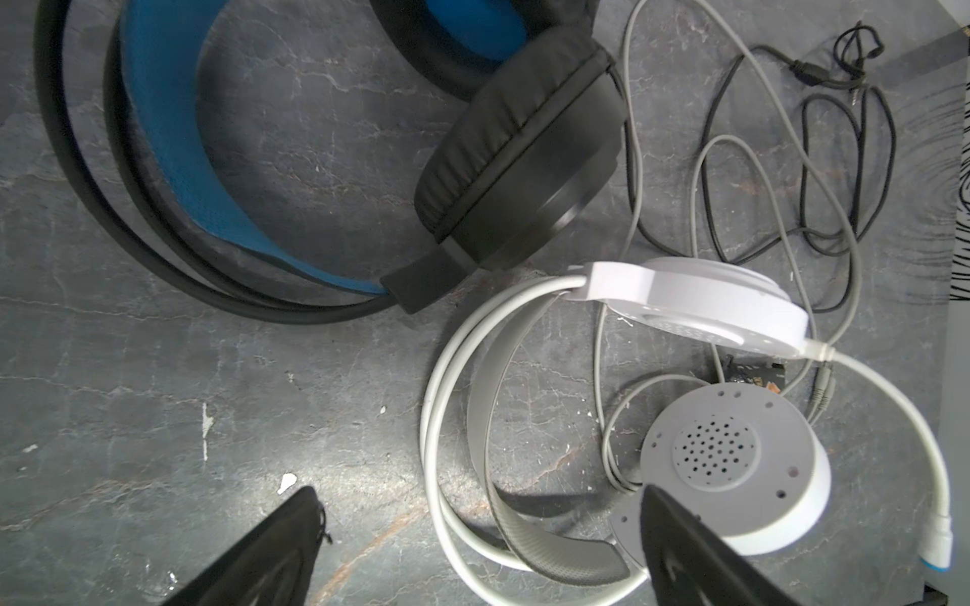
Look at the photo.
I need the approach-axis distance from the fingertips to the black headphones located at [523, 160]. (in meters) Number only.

0.067

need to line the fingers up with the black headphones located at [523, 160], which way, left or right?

right

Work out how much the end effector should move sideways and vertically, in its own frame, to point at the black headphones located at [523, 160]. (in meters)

right 0.017, up 0.078

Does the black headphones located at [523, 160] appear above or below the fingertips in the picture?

above

